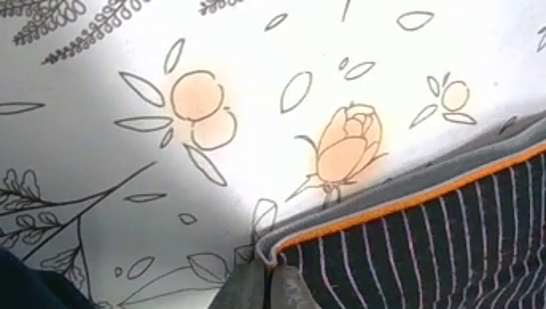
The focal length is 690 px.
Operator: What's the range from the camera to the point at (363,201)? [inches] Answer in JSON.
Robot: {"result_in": 6.3}
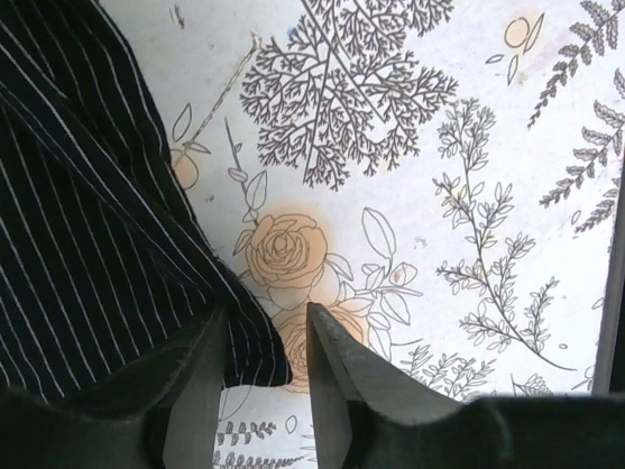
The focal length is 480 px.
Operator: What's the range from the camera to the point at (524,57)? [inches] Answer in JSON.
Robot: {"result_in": 5.7}
